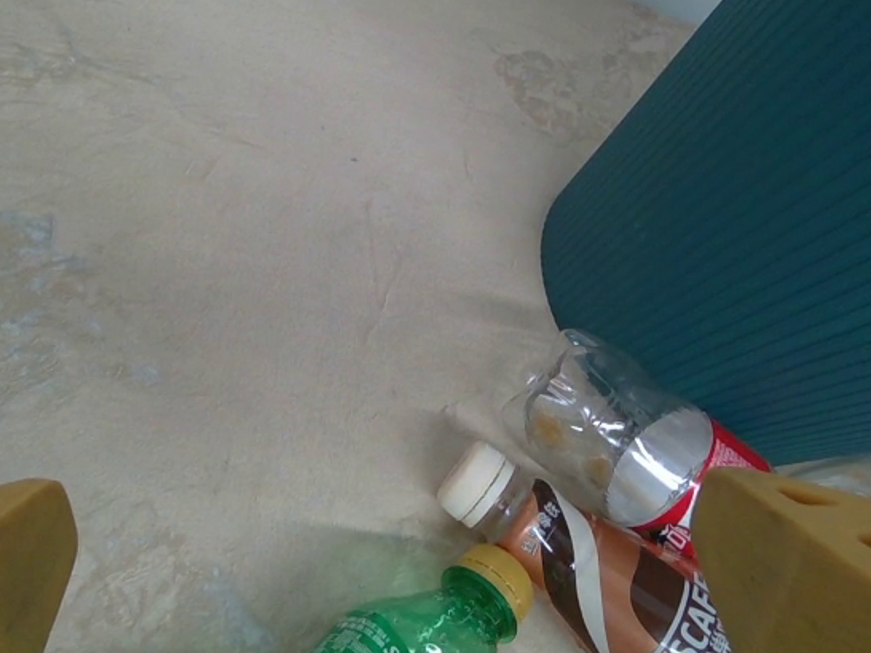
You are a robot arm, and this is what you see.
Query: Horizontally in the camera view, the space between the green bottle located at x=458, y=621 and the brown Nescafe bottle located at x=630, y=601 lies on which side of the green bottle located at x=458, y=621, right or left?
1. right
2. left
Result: 1. right
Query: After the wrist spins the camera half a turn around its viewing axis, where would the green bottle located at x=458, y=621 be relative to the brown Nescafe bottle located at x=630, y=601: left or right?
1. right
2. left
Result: 1. right
